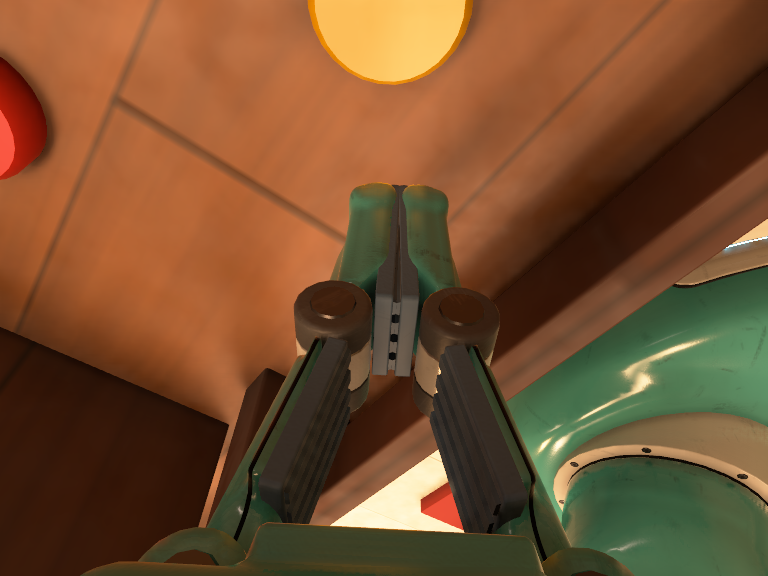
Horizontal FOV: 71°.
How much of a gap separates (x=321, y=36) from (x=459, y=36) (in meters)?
0.04

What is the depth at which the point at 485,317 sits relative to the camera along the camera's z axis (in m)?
0.10

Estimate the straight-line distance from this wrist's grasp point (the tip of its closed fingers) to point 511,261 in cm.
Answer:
11.1

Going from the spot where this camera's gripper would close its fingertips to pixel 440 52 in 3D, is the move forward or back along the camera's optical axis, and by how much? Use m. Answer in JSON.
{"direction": "forward", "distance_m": 0.030}

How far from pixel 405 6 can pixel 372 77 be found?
0.074ft

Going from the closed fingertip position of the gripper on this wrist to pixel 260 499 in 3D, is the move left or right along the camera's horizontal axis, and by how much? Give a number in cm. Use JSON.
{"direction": "left", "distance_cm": 2.1}

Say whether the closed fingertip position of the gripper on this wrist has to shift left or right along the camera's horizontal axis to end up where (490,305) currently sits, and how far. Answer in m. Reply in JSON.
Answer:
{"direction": "right", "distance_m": 0.017}

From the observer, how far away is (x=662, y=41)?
17.7 cm

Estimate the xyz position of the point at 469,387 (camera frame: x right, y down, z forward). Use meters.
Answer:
(0.014, 0.016, 0.089)

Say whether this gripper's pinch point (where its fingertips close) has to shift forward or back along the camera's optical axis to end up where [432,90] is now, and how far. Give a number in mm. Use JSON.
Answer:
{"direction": "forward", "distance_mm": 53}

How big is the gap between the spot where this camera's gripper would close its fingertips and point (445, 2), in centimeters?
7.8

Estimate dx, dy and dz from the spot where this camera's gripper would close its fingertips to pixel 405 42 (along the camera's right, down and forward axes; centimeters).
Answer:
(0.3, -6.6, 2.8)

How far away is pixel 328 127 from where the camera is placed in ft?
0.65

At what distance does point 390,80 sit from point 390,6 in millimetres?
21

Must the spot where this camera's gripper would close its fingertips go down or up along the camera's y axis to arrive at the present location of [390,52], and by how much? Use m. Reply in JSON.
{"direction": "up", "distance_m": 0.064}

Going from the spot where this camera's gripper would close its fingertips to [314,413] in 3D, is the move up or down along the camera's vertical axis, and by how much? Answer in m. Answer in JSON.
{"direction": "down", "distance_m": 0.028}

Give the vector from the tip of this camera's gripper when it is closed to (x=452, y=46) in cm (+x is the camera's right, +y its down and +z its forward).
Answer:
(1.8, -6.5, 2.9)

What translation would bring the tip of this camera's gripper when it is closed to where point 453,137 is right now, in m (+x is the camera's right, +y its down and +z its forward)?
(0.023, -0.047, 0.064)

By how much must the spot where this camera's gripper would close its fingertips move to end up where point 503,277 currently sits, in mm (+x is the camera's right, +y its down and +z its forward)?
(50, 4, 104)

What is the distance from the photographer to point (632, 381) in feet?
1.19
